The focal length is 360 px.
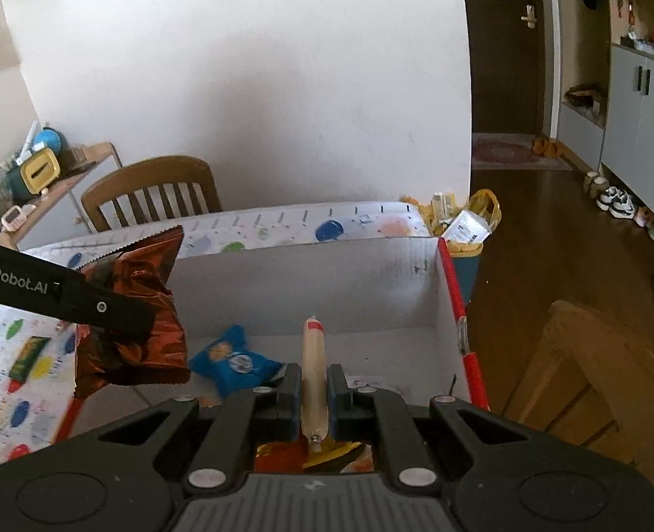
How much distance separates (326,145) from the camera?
1117 millimetres

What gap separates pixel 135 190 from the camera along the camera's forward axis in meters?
0.86

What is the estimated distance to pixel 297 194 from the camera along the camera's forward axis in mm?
1236

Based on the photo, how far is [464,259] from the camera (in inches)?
43.72

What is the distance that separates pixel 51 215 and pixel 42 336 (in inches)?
24.52

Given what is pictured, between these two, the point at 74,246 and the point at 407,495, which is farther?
the point at 74,246

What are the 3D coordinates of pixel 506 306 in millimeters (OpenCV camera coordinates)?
(692, 148, 1252)

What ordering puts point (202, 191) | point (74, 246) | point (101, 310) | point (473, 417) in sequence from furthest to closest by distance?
point (202, 191)
point (74, 246)
point (101, 310)
point (473, 417)

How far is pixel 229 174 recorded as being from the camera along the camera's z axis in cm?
119.9

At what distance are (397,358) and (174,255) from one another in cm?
21.0

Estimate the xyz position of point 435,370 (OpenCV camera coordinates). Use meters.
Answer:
(0.095, 0.089, 0.292)

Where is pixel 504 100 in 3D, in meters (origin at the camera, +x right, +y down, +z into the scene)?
(1.325, -1.250, 2.238)

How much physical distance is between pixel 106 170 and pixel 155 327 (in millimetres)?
1200

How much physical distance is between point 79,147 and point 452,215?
4.644ft

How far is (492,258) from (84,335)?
1.57 metres

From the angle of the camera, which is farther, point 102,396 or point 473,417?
point 102,396

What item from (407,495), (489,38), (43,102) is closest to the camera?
(407,495)

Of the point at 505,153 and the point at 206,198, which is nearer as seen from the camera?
the point at 206,198

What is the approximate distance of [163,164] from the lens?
0.81 meters

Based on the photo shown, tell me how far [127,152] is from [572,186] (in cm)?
240.8

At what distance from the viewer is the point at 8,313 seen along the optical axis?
1.549 feet

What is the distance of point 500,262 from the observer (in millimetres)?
1447

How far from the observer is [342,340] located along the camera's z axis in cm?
33.6
